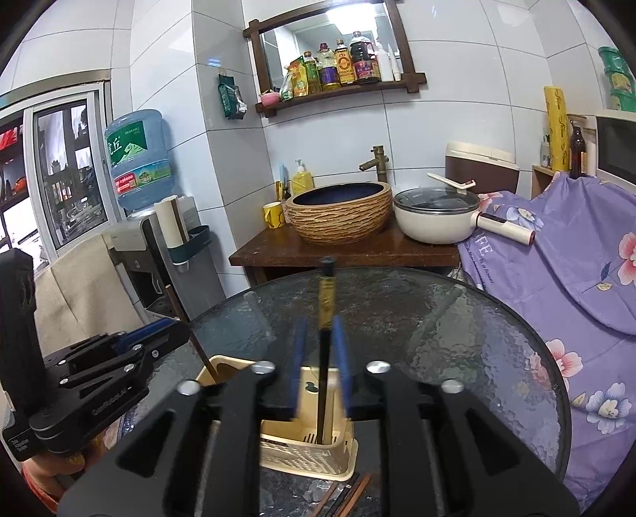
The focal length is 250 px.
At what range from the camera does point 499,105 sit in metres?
0.679

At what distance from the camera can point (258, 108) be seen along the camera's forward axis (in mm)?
991

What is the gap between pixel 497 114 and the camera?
2.312ft

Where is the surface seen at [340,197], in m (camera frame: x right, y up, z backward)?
(0.091, 0.246, -0.996)

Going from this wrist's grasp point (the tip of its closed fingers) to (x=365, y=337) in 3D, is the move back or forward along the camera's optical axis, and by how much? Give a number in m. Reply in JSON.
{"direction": "forward", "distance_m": 0.292}

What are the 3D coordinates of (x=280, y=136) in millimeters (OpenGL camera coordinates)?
(-186, 586, -1080)

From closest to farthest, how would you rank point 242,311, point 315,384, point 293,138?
point 315,384 → point 242,311 → point 293,138

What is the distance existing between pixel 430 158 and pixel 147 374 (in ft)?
3.651

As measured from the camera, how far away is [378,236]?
80.0cm

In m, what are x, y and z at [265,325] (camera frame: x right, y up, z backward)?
(-0.112, -0.147, -0.498)

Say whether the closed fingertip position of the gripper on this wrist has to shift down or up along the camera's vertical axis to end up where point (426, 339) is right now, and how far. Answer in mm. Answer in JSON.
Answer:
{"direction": "down", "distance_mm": 109}

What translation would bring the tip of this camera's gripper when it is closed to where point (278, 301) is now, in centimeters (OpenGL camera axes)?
(-9.7, -7.1, -44.7)

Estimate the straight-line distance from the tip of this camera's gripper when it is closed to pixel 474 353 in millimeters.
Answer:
342

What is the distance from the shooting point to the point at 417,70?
2.451 ft

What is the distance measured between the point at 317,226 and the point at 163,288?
618mm

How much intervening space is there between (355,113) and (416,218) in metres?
0.601

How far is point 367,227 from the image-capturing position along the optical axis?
762 mm

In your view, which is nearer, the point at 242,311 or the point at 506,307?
the point at 506,307

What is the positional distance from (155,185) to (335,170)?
2.557 ft

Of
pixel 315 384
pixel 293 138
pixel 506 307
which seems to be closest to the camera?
pixel 315 384

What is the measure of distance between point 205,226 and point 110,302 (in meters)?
0.585

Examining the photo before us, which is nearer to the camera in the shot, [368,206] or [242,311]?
[242,311]

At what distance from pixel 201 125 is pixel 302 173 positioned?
504mm

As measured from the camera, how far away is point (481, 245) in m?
0.589

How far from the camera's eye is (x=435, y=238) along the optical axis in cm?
64.5

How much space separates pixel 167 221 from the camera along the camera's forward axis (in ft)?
2.319

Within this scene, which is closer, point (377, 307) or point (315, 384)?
point (315, 384)
